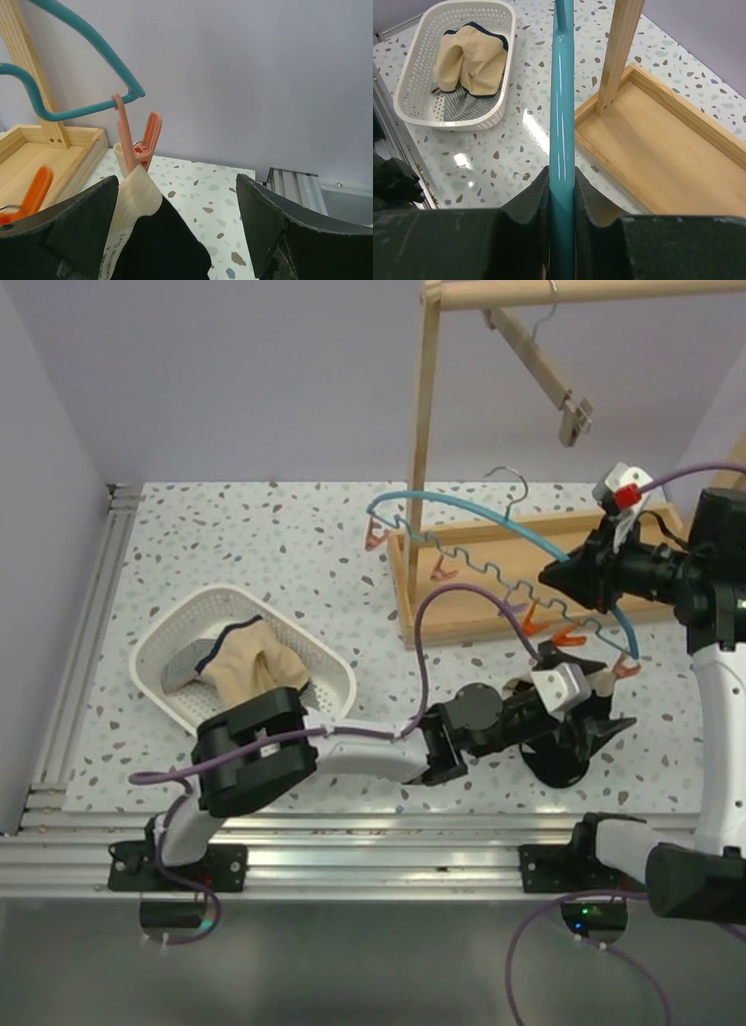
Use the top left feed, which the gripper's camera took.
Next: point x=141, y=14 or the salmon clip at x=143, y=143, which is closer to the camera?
salmon clip at x=143, y=143
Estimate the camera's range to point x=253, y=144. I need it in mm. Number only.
487
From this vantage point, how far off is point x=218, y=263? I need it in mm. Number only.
342
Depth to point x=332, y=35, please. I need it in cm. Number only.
34.3
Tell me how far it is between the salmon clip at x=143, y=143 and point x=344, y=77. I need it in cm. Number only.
37.2
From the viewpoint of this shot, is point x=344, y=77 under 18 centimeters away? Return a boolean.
false
